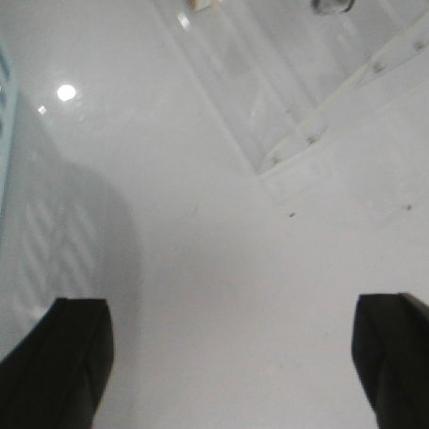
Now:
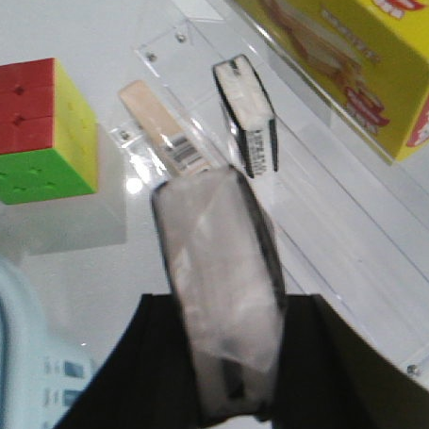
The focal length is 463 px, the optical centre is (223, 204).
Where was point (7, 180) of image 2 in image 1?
out of view
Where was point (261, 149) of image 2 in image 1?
out of view
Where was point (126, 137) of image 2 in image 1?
out of view
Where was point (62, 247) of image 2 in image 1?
out of view
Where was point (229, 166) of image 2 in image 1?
moved
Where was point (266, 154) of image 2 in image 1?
out of view
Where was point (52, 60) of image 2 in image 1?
out of view
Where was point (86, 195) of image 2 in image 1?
out of view
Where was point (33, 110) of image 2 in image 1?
out of view
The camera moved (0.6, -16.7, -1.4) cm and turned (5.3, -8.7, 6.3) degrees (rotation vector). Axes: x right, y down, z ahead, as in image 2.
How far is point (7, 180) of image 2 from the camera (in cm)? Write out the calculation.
Match in image 1: out of view, so can't triangulate
Depth by eye: about 39.7 cm
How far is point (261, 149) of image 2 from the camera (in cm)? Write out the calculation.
Match in image 1: out of view, so can't triangulate
Depth by eye: about 31.6 cm
